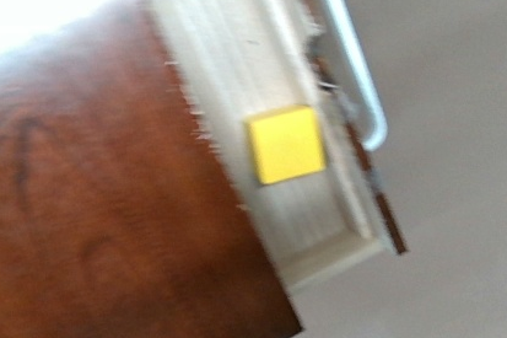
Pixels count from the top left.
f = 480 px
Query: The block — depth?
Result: The distance between the lens and the block is 38.0 centimetres.
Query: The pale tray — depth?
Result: The distance between the lens and the pale tray is 37.7 centimetres.
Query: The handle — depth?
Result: The distance between the lens and the handle is 36.2 centimetres.
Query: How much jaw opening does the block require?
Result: The block is roughly 5.8 centimetres across.
